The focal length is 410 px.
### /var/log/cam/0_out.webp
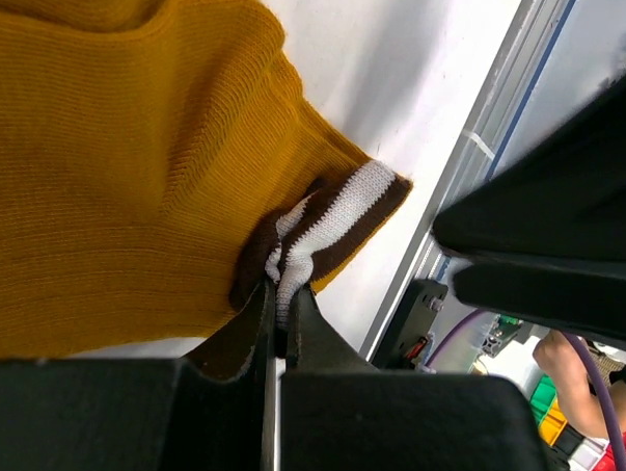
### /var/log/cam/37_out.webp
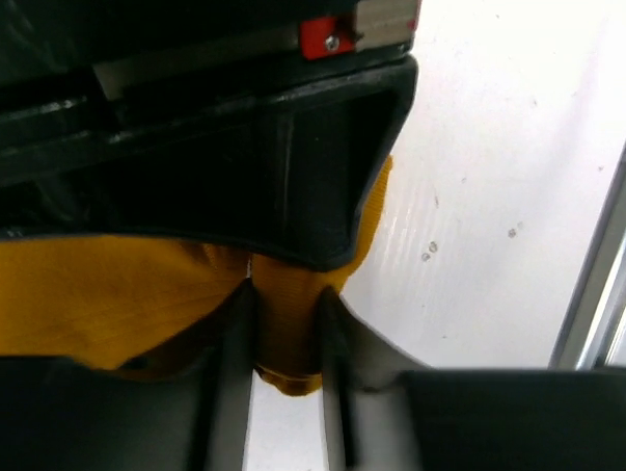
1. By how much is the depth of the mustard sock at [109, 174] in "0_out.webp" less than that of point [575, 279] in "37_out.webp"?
4.2 inches
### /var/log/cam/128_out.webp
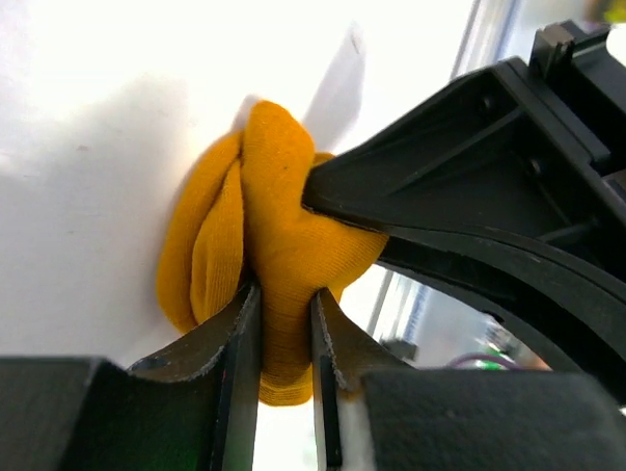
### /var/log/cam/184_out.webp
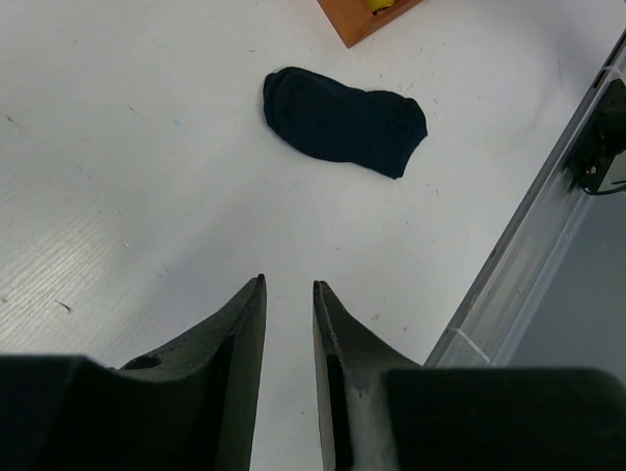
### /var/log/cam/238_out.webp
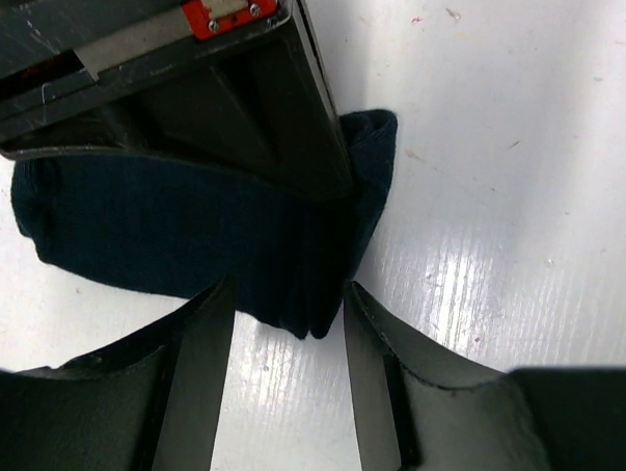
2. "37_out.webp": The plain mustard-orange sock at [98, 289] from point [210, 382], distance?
~3.5 inches
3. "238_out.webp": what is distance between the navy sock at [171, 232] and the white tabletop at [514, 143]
~6.0 inches
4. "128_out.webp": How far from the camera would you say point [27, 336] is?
~4.1 inches
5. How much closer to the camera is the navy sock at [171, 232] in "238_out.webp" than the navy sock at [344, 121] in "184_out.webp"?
9.0 inches
